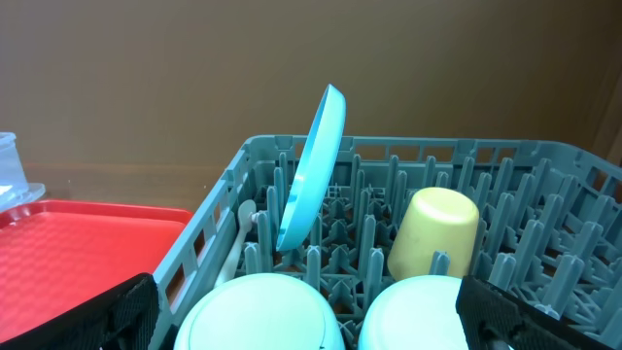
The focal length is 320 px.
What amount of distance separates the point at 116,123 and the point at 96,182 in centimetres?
12.1

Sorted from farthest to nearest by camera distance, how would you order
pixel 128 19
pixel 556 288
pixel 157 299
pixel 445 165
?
pixel 128 19
pixel 445 165
pixel 556 288
pixel 157 299

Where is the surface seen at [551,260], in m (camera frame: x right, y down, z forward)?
(0.288, 0.102, 0.369)

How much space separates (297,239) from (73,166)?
1.948ft

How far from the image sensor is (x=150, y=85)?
582mm

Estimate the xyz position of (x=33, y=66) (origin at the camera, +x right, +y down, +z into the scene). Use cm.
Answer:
(-50.6, -19.8, 57.6)

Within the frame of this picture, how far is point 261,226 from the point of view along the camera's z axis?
0.33 m

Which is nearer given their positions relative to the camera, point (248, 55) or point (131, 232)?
point (131, 232)

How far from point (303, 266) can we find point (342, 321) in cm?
7.9

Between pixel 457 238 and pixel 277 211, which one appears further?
pixel 277 211

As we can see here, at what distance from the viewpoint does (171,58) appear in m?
0.56

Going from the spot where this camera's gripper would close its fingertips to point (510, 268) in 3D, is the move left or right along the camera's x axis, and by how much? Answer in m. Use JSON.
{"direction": "right", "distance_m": 0.166}

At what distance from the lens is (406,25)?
0.53 m

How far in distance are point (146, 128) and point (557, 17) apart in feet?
2.47

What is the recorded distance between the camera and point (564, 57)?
1.762 feet

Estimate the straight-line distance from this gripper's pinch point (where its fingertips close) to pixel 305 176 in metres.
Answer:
0.17

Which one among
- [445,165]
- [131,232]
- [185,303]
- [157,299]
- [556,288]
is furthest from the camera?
[445,165]

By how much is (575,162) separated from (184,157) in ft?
2.19

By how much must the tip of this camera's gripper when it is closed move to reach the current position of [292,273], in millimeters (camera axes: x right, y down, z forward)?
(-17, 73, 248)

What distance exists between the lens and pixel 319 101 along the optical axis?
58.2cm

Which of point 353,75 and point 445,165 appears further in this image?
point 353,75

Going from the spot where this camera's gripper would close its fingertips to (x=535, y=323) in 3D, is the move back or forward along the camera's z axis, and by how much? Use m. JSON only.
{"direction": "back", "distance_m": 0.030}

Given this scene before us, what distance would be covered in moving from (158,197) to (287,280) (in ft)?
1.26

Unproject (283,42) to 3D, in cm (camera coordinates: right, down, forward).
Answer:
(-4.3, -22.7, 54.3)

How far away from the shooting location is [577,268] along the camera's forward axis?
0.28 meters

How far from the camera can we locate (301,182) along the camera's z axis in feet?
0.87

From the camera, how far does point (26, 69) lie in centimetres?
57.9
